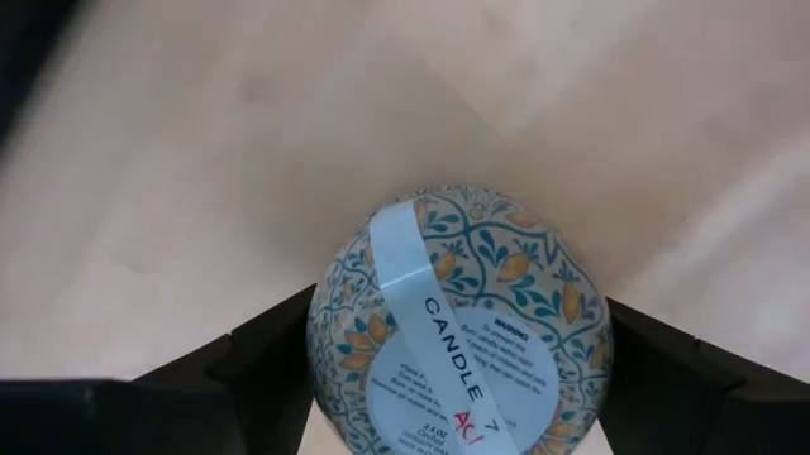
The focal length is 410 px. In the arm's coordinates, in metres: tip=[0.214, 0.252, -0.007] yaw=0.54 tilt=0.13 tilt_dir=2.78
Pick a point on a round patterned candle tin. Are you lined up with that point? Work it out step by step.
Round patterned candle tin: pixel (527, 302)
Going straight down, the gripper lands at: (446, 303)
Error right in the picture ~ 0.013 m
Error up in the picture ~ 0.016 m
Picture right, in the arm's axes = (cos(yaw), sin(yaw)) = (cos(0.54), sin(0.54)) = (0.858, 0.514)
Picture up, in the arm's axes = (-sin(yaw), cos(yaw)) = (-0.514, 0.858)
Move = error right * picture right + error up * picture up = 0.013 * (0.858, 0.514) + 0.016 * (-0.514, 0.858) = (0.003, 0.020) m
Goal = tip + move = (0.214, 0.252) + (0.003, 0.020) = (0.217, 0.272) m
Distance to move = sqrt(0.003**2 + 0.020**2) = 0.02022 m
Lined up (within 0.02 m)? 0.02022 >= 0.02, so no
